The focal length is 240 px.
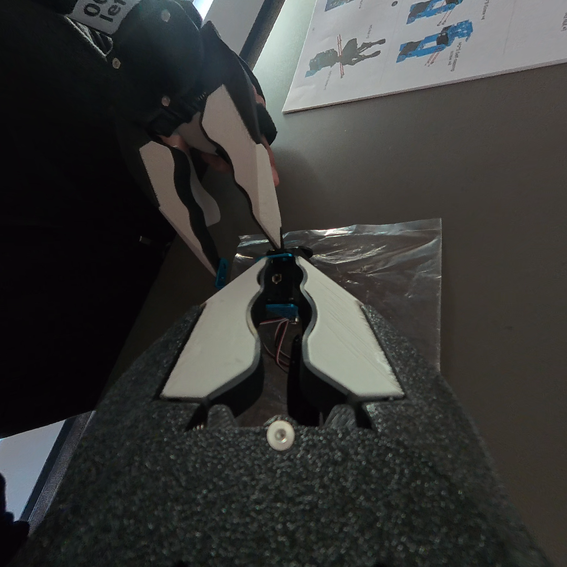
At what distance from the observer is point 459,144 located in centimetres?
17.3

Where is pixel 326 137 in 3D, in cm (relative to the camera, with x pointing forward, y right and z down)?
(23.0, 4.2, -14.1)

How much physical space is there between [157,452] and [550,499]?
18.2 cm

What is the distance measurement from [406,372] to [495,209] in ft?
0.498

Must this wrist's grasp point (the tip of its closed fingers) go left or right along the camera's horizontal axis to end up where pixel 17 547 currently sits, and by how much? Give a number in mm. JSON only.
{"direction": "left", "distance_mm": 237}

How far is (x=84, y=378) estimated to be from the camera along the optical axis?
10.37 inches

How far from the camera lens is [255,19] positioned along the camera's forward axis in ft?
5.636

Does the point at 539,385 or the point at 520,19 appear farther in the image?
the point at 520,19

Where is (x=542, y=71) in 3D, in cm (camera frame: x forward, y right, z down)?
(16.0, 17.5, -14.3)

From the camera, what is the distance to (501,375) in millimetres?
134

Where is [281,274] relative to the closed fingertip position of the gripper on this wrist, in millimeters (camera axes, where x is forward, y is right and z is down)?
(1, -1, 9)

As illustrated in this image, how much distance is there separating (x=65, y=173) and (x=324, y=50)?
0.936 ft

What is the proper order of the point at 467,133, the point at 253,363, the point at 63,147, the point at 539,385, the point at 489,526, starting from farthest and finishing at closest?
the point at 63,147 → the point at 467,133 → the point at 539,385 → the point at 253,363 → the point at 489,526

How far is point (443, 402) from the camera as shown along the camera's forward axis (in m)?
0.062

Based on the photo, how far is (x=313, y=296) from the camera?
0.099 metres

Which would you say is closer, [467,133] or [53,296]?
[467,133]

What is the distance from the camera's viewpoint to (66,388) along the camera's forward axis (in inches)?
9.81

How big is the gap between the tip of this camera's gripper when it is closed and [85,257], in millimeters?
209

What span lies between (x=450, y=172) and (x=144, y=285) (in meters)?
0.324

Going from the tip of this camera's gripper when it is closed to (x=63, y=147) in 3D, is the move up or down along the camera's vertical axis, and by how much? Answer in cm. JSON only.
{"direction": "up", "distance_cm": 10.0}

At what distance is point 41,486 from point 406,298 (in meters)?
2.572

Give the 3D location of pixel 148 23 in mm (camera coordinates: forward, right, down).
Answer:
(142, -81, -155)

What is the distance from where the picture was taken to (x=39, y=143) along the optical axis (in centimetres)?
19.0

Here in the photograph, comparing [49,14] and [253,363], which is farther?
[49,14]

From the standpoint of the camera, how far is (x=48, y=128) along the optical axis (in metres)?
0.192

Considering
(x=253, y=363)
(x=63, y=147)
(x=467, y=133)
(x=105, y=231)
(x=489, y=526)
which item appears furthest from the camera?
(x=105, y=231)

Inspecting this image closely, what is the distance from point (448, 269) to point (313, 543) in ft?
0.548
